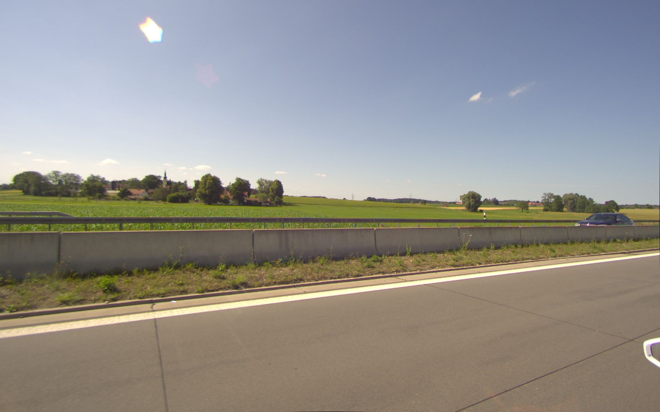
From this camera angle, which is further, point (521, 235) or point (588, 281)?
point (521, 235)

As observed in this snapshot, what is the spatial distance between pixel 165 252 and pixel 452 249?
785cm

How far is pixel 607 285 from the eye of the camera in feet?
22.9

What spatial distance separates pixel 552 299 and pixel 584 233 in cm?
1273

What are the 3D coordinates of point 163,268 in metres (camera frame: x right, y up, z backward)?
(-3.29, -1.12, -6.57)

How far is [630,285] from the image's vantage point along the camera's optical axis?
7031 mm

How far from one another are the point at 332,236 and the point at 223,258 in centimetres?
287

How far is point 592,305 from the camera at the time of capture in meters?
5.56

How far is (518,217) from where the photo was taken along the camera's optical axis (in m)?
32.9

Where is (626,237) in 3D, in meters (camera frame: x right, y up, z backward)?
(14.74, -1.40, -16.97)

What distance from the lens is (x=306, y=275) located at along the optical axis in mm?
7128

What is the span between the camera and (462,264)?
364 inches

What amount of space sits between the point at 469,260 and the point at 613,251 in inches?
310

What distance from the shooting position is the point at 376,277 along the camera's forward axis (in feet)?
24.1

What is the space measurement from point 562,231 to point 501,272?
8.82 metres

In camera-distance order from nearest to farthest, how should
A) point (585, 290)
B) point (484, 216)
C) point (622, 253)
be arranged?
point (585, 290) < point (622, 253) < point (484, 216)

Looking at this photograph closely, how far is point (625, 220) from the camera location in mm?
18559

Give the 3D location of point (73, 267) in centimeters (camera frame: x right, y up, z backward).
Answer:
(-462, -101, -603)

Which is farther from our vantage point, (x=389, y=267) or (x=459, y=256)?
(x=459, y=256)

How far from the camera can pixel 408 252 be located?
9.65 meters

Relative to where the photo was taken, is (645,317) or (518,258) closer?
(645,317)

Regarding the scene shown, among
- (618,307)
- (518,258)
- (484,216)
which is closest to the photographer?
(618,307)

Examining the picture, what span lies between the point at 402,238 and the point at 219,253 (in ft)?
17.5
